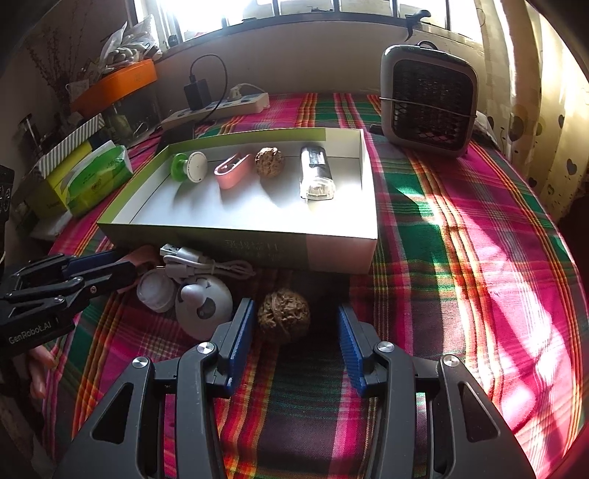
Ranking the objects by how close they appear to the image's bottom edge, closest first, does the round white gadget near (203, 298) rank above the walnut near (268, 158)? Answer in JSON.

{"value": "yes"}

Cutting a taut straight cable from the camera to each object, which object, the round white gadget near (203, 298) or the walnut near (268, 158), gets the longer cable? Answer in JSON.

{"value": "the walnut"}

